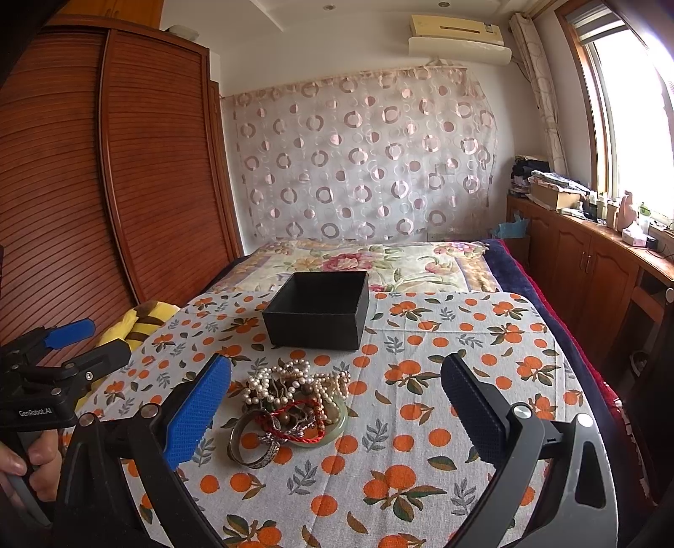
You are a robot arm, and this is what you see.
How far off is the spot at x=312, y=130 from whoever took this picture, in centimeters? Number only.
191.2
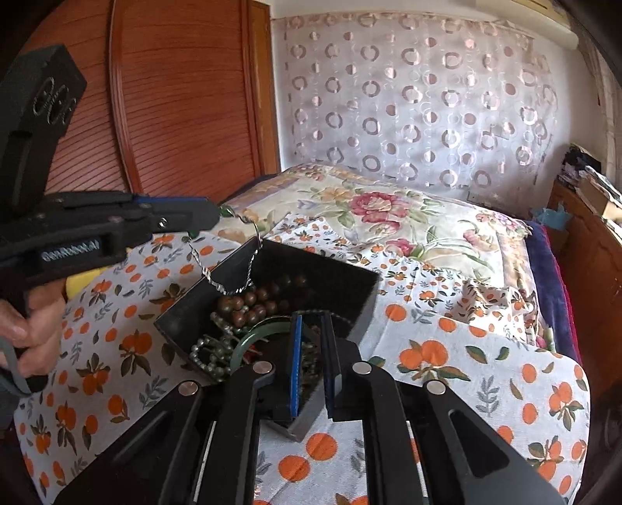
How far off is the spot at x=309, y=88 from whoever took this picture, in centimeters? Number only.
167.6
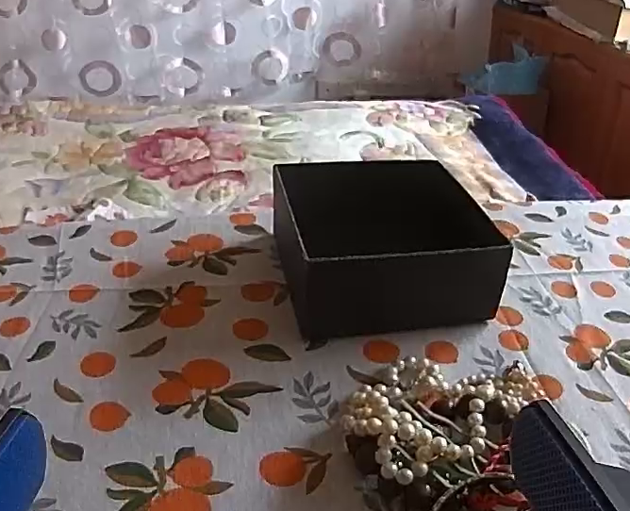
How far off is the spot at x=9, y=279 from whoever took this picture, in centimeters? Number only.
37.1
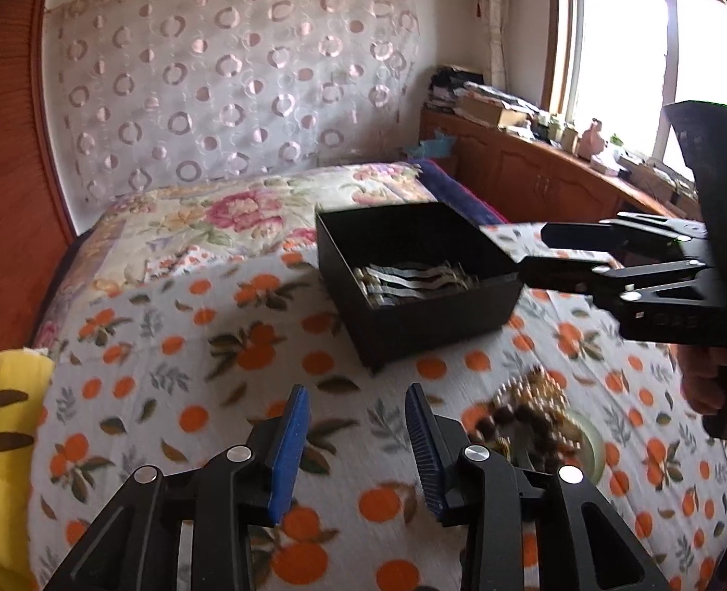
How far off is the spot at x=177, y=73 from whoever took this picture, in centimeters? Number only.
127.5
